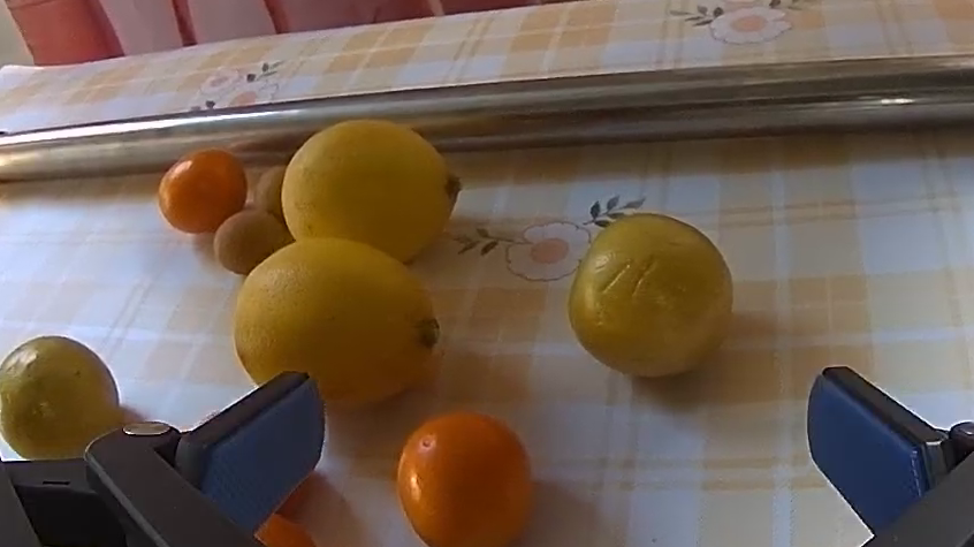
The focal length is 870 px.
**Question:** Is the list [the lemon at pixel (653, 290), the yellow-green fruit at pixel (359, 181)] already sorted by image x from largest to smallest, with x growing rightward?
**Answer:** yes

**Question:** Which way would a fan aimed from the yellow-green fruit at pixel (359, 181) at the lemon push the air, left or right as seen by the camera?
**Answer:** right

**Question:** Calling sorted(objects, key=lambda o: o.y) on pixel coordinates with y pointing down, which is first, the lemon or the yellow-green fruit at pixel (359, 181)?
**Answer:** the yellow-green fruit

